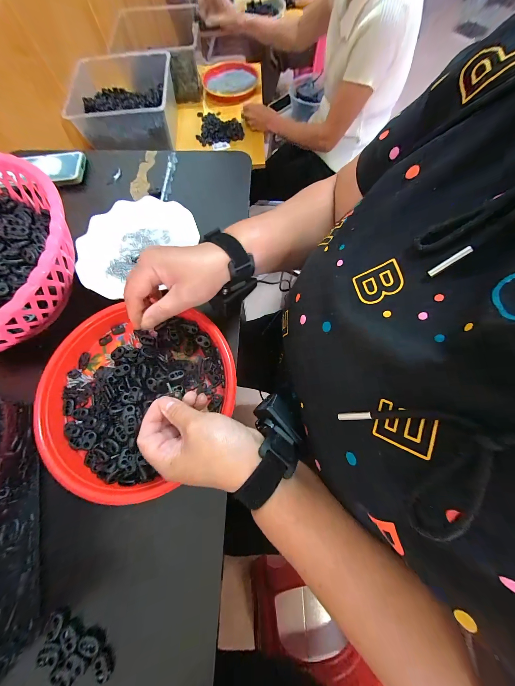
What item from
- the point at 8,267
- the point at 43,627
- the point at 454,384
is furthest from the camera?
the point at 8,267

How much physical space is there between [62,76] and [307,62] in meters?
1.188

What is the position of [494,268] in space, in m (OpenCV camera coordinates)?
(0.149, -0.047, 0.143)

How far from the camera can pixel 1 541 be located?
22.2 centimetres

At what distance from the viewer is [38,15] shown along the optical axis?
584 millimetres

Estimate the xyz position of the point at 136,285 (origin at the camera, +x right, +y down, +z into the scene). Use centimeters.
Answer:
(-12.1, -5.8, 22.9)

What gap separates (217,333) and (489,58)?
1.015ft

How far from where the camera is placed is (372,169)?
243 mm

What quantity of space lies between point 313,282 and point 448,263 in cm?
10.2

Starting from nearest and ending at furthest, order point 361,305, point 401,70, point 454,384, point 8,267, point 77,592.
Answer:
1. point 454,384
2. point 361,305
3. point 77,592
4. point 8,267
5. point 401,70

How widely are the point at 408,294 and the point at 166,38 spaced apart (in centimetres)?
149.5

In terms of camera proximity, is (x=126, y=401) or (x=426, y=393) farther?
(x=126, y=401)

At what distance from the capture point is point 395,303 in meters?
0.174

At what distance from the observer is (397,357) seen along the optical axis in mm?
166

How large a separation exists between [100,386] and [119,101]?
38.62 inches

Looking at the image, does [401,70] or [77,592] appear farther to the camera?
[401,70]

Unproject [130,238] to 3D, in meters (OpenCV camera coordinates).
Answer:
(-0.209, -0.173, 0.377)

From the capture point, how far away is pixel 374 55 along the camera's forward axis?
0.564 m

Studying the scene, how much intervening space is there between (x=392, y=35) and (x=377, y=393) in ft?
2.886

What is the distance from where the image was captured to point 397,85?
629 mm

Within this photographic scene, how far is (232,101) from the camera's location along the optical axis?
85.9cm

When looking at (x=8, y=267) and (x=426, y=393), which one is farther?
(x=8, y=267)

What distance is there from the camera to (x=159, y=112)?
647 millimetres
